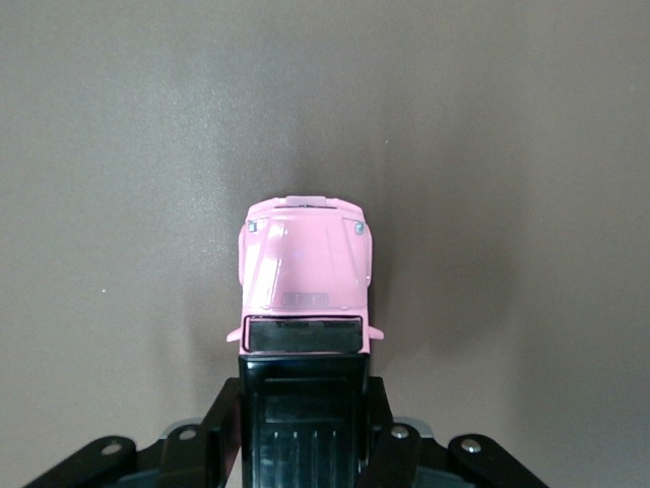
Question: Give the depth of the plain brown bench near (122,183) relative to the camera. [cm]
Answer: It's roughly 15.8 centimetres from the lens.

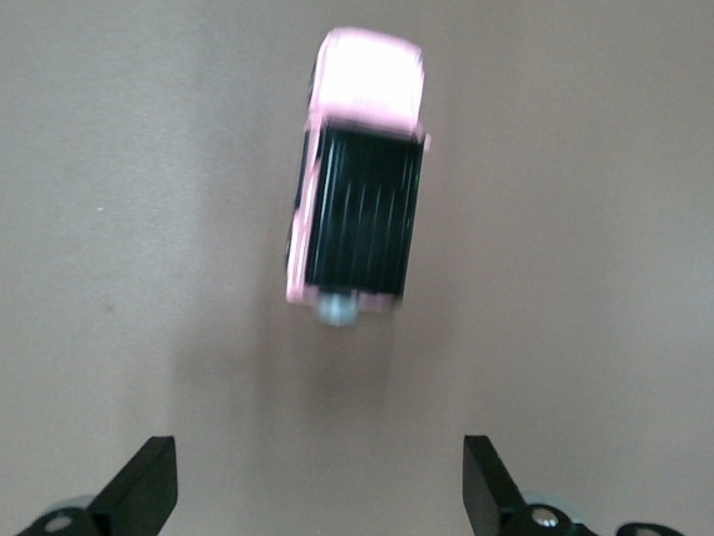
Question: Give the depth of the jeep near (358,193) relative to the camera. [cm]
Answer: It's roughly 18.0 centimetres from the lens.

